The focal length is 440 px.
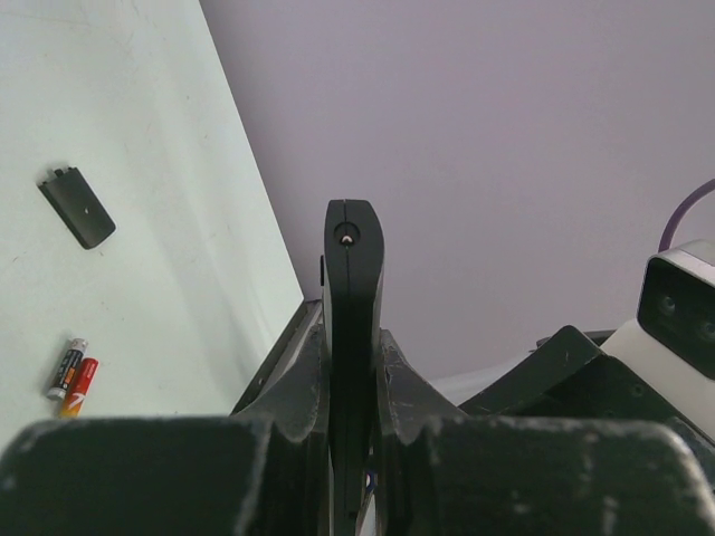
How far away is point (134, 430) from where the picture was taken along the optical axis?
0.035 m

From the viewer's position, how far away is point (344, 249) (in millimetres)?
99

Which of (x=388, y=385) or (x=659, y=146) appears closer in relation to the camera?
(x=388, y=385)

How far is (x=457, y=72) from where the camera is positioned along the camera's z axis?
0.659 metres

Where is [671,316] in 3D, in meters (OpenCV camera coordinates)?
(0.128, 0.018, 0.177)

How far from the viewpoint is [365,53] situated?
2.207 ft

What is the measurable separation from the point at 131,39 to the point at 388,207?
0.438 meters

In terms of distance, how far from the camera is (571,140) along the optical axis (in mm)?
667

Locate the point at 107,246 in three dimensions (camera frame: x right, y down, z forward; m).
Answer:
(-0.208, -0.021, 0.355)

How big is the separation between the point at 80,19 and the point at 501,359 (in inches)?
30.82

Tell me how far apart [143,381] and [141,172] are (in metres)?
0.196

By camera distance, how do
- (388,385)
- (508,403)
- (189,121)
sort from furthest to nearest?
1. (189,121)
2. (508,403)
3. (388,385)

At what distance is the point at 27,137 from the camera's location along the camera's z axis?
0.305 meters

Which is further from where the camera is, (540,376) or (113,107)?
(113,107)

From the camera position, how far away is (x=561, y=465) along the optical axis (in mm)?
33

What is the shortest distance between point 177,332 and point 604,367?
365 mm

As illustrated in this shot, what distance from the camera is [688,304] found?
0.169 meters
